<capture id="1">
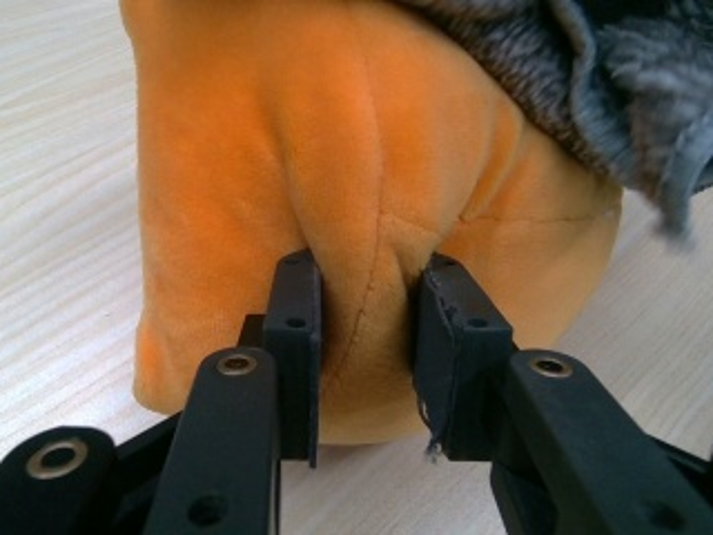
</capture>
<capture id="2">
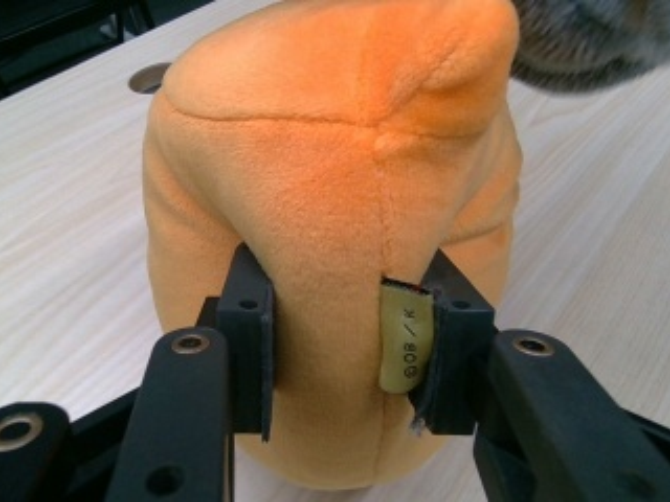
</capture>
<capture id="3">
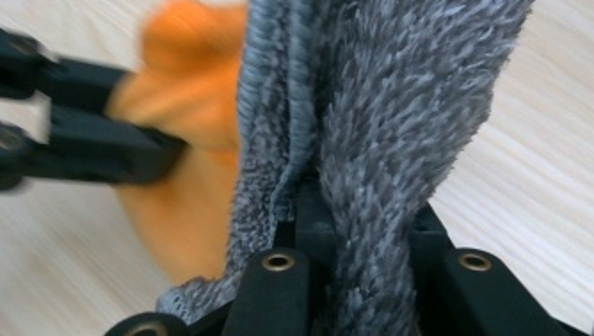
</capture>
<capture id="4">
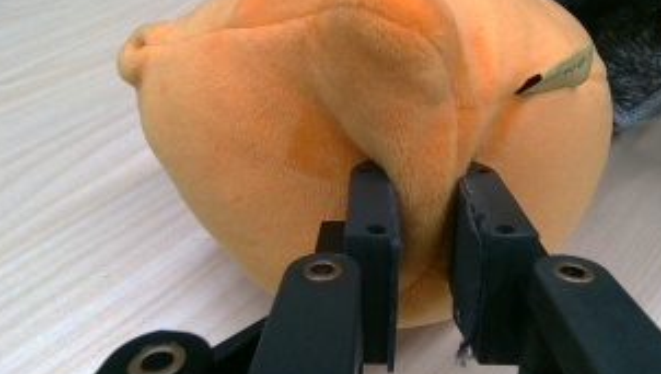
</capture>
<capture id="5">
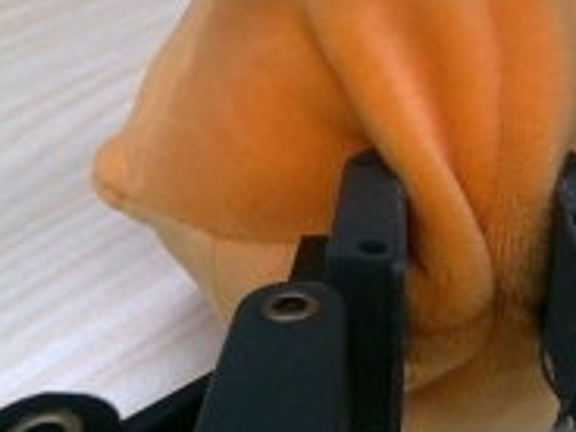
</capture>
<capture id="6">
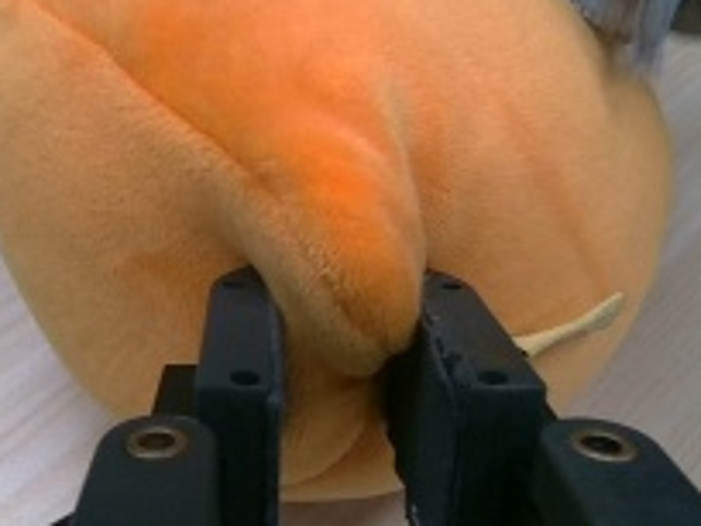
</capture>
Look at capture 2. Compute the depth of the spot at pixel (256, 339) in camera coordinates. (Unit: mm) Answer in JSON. {"result_mm": 77}
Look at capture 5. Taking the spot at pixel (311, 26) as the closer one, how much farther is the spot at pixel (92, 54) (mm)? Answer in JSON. {"result_mm": 166}
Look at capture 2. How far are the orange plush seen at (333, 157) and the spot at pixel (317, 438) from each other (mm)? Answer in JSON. {"result_mm": 58}
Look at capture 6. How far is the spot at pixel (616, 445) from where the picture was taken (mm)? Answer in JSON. {"result_mm": 72}
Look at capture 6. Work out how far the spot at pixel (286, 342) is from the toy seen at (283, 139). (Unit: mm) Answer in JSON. {"result_mm": 26}
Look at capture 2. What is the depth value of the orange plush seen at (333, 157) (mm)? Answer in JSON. {"result_mm": 84}
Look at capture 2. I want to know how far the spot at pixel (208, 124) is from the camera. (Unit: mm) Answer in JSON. {"result_mm": 84}
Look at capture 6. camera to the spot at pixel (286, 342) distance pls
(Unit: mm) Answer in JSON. {"result_mm": 93}
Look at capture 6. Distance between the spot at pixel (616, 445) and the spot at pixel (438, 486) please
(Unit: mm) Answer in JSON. {"result_mm": 19}
